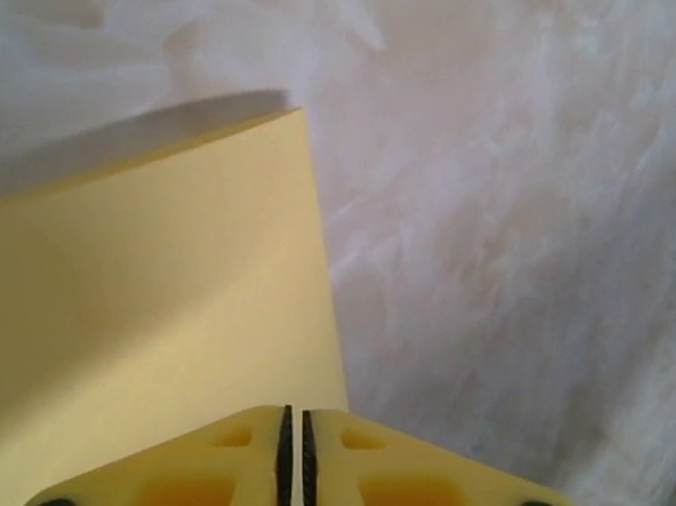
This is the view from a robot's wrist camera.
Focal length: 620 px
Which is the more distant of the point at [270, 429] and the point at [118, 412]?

The point at [118, 412].

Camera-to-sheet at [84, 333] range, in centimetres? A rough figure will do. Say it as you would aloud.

Ten centimetres.

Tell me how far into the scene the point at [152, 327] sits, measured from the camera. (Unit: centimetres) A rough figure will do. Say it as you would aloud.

Eleven centimetres.

